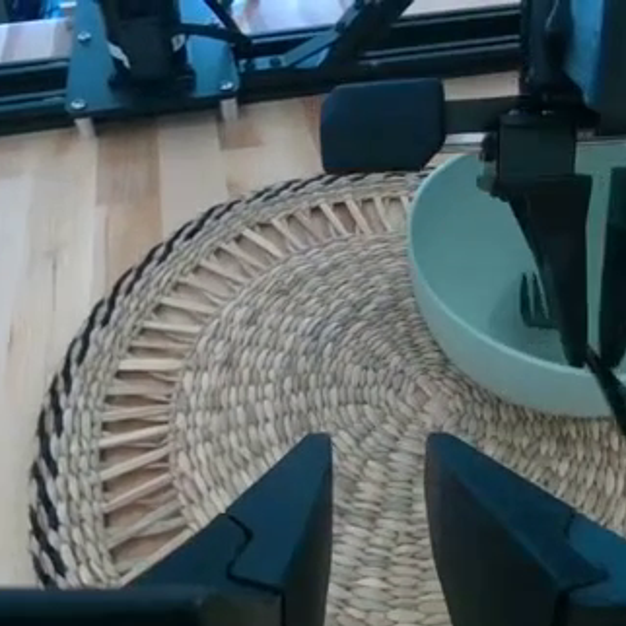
The left/right displacement of the teal bowl located at [479, 292] relative to the tool tip is 6.8 cm to the right.
The along-axis distance from the fingertips to the teal bowl located at [479, 292] works out to 22.0 cm.
